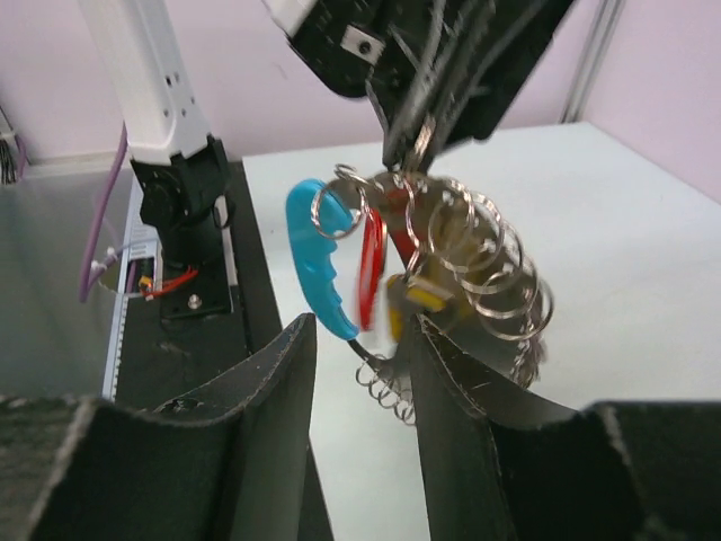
I'd like the distance from the camera to point (651, 370).
Answer: around 17.2 in
What's the length of the vector from point (16, 239) to point (651, 370)?
Answer: around 29.2 in
what is distance of point (16, 239) to the camera
Answer: around 21.3 in
Looking at this photo, what's the depth of point (216, 115)?
Answer: around 28.7 in
Looking at this photo, is point (486, 446) farther from the camera than point (213, 186)? Answer yes or no.
Answer: no
Quick one: depth of point (569, 108)?
Answer: around 36.2 in
Let me know the depth of point (347, 163).
Answer: around 28.5 in
Point (486, 446) from point (213, 186), distance?
Answer: around 17.6 in
